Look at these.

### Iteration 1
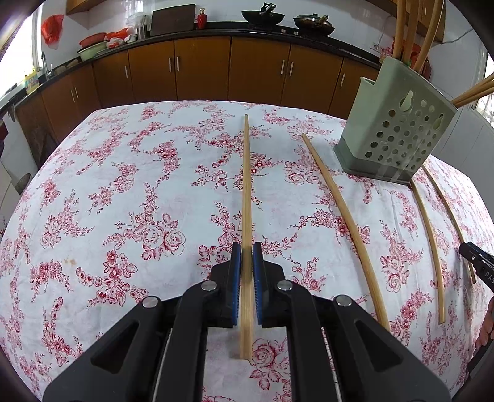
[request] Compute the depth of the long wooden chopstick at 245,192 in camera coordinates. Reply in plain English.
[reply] About 6 inches from the camera.

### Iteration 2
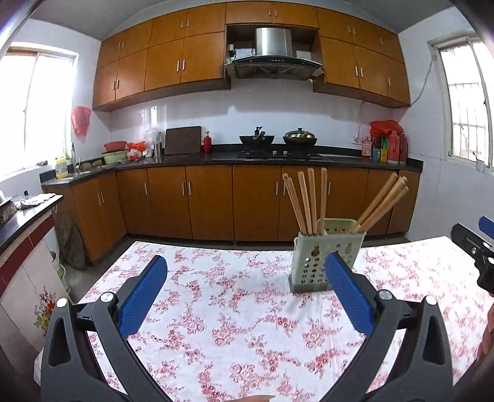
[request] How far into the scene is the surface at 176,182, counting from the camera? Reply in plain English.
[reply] About 59 inches.
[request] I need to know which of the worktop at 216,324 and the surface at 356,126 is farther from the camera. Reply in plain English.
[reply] The surface at 356,126 is further away.
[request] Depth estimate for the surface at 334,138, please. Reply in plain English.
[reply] 72 inches or so.
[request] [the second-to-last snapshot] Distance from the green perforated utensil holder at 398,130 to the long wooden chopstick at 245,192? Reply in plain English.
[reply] About 7 inches.
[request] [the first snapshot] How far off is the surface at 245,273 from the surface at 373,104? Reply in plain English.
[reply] That's roughly 7 inches.
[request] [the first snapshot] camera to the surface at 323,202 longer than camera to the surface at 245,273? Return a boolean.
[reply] True
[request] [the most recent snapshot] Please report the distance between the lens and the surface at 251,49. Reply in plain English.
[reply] Maybe 62 inches.
